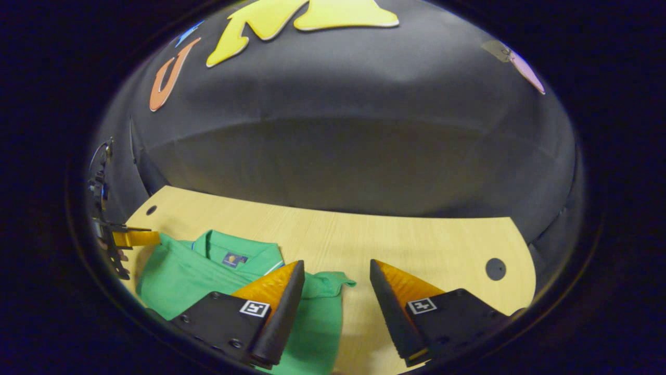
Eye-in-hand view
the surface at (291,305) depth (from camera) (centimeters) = 8.4
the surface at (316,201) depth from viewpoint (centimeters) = 29.7
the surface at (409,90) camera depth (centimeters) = 15.3
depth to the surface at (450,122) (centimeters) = 16.5
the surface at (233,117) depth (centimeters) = 21.3
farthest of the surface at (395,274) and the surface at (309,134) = surface at (309,134)
